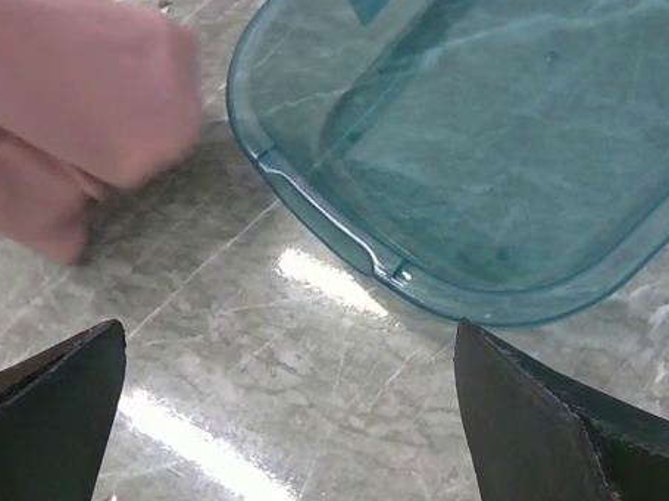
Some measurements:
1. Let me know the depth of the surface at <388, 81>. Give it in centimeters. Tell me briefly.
The depth of the surface at <388, 81> is 40.3 cm.
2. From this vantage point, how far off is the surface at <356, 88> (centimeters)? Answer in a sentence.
The surface at <356, 88> lies at roughly 40.8 cm from the camera.
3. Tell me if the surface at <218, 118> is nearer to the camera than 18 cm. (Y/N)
N.
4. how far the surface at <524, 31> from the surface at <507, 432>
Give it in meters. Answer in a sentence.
The direct distance between the surface at <524, 31> and the surface at <507, 432> works out to 0.343 m.
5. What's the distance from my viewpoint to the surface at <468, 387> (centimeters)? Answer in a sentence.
Relative to the camera, the surface at <468, 387> sits at a depth of 13.7 cm.
